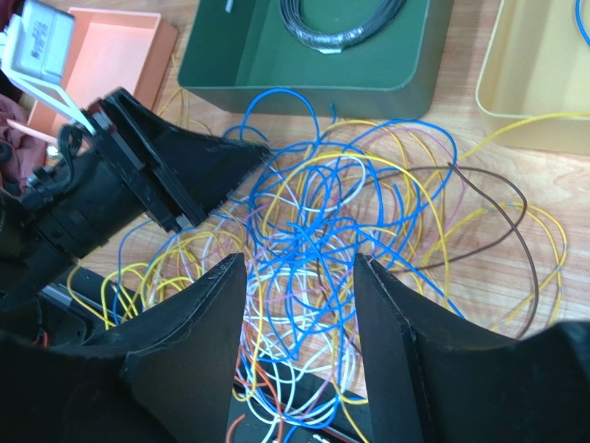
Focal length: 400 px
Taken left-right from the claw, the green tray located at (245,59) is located 2.0 in to the left.
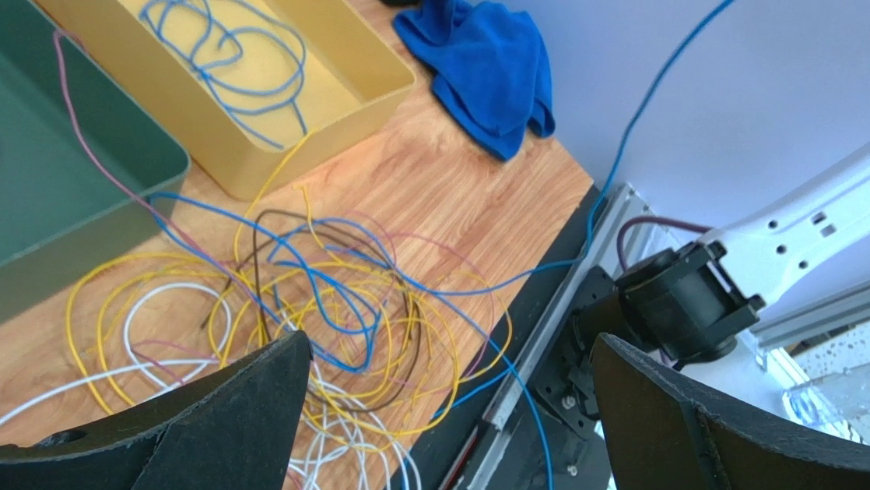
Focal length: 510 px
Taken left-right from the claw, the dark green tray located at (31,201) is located 8.9 in to the left.
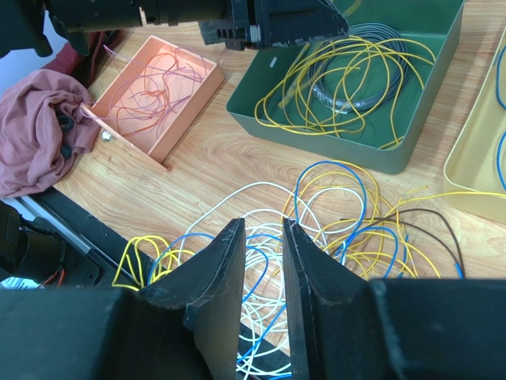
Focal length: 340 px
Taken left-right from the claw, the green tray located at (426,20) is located 7.1 in to the right.
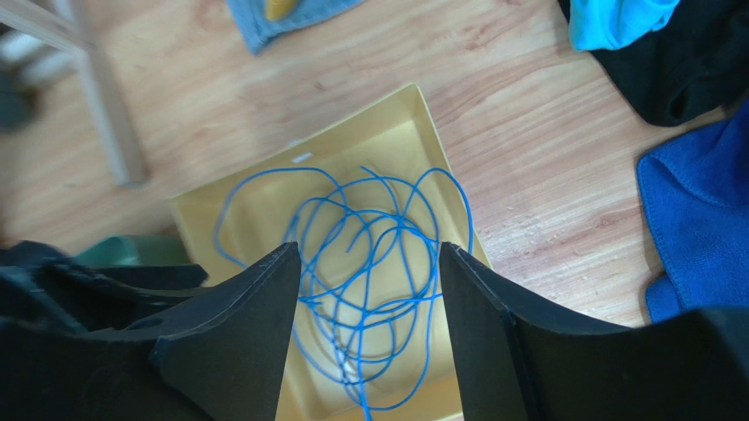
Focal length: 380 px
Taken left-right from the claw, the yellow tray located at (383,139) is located 0.4 in to the right.
